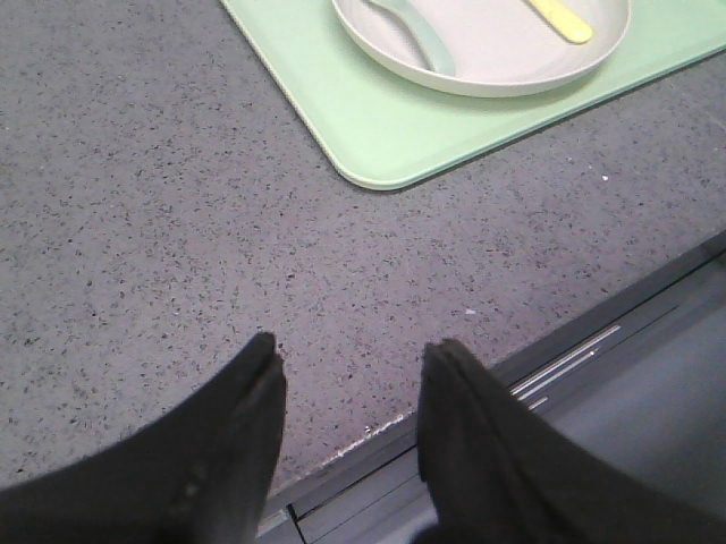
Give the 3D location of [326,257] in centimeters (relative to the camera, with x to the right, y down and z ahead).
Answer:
(-2.2, 0.6, 32.0)

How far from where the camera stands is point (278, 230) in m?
0.329

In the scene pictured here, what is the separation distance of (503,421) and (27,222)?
0.326 m

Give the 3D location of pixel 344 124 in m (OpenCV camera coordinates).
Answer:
(-0.013, -0.082, 0.373)

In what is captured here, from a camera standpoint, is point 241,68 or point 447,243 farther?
point 241,68

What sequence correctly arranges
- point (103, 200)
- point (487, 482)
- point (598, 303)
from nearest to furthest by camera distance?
point (487, 482)
point (598, 303)
point (103, 200)

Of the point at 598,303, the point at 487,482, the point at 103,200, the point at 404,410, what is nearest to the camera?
the point at 487,482

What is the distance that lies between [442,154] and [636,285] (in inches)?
5.45

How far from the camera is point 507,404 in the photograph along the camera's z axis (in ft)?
0.295

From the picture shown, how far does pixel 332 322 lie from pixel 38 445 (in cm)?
14.9

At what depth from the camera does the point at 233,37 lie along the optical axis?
16.53 inches

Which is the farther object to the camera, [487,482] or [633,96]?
[633,96]

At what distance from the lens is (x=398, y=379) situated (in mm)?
282

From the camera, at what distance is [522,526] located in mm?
72

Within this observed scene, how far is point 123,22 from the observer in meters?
0.426

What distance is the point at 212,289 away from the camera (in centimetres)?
30.6

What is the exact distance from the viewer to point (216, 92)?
1.275ft

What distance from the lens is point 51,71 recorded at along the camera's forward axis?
0.394 m

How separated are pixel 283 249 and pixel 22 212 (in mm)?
155

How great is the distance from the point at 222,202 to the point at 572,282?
0.690 feet

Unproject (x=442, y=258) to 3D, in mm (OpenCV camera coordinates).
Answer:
(46, 7, 322)

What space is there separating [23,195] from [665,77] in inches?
17.44

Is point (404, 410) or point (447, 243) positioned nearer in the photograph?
point (404, 410)
